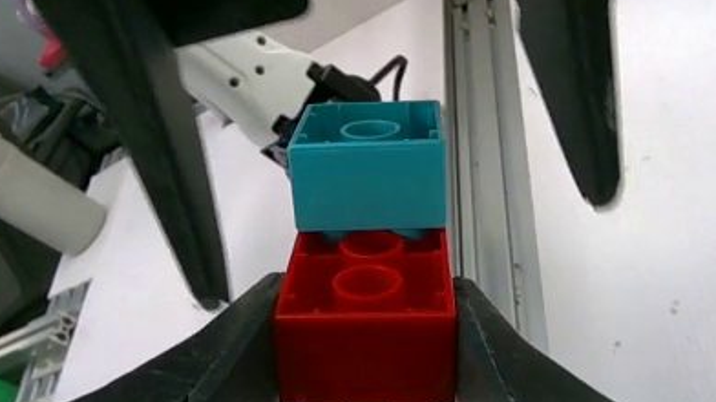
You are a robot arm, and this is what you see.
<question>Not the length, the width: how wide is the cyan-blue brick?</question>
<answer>1.2 inches</answer>
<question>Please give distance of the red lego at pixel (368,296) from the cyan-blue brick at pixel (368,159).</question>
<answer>1.2 inches</answer>
